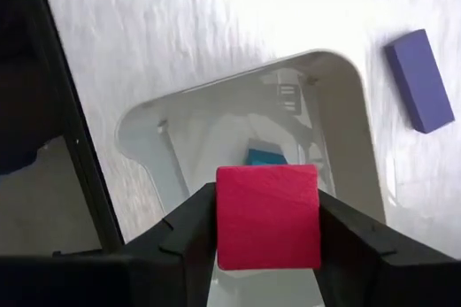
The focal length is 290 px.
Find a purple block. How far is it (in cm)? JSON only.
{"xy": [418, 80], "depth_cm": 21.3}
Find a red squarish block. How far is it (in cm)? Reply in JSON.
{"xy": [268, 214], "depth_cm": 8.5}
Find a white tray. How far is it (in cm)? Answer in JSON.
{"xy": [341, 95], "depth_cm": 18.3}
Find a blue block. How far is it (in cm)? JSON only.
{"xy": [261, 155], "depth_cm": 23.7}
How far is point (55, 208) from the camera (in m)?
1.153
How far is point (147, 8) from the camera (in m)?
0.215
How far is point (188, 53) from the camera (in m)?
0.224
